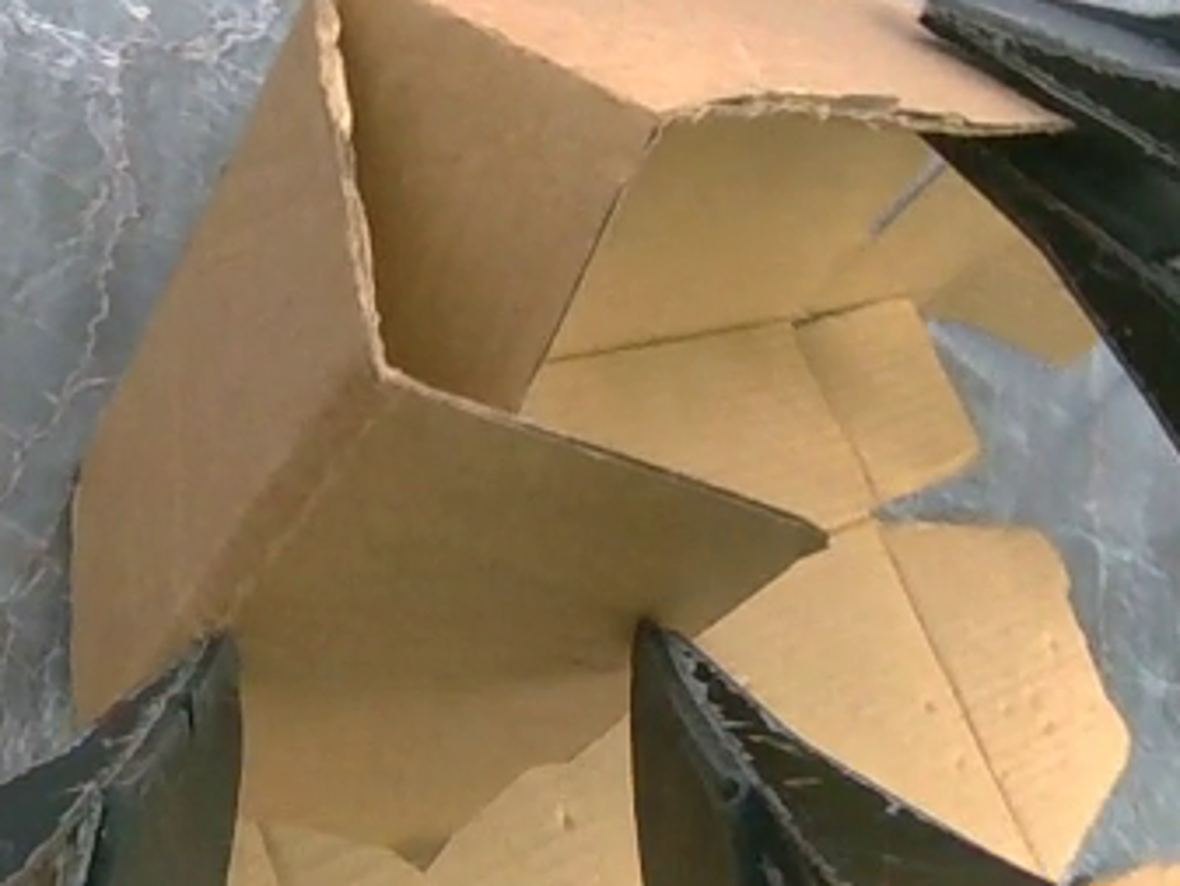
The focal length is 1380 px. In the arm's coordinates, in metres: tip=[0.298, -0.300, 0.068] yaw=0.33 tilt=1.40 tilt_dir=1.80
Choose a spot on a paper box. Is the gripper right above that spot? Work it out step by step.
Paper box: pixel (551, 295)
Where the gripper would land: (389, 699)
Error right in the image ≈ -0.009 m, after correcting for the viewing angle (in raw pixels, the point is right of the landing spot)
Error up in the image ≈ 0.022 m
Image right, in the arm's axes = (cos(yaw), sin(yaw)) = (cos(0.33), sin(0.33)) = (0.946, 0.324)
Image up, in the arm's axes = (-sin(yaw), cos(yaw)) = (-0.324, 0.946)
Move = error right × image right + error up × image up = -0.009 × (0.946, 0.324) + 0.022 × (-0.324, 0.946) = (-0.016, 0.018) m
Target = tip + move = (0.298, -0.300) + (-0.016, 0.018) = (0.282, -0.282) m
Length of the move = √((-0.016)² + 0.018²) = 0.024 m
Lined up (within 0.02 m)? 0.024 ≥ 0.02, so no
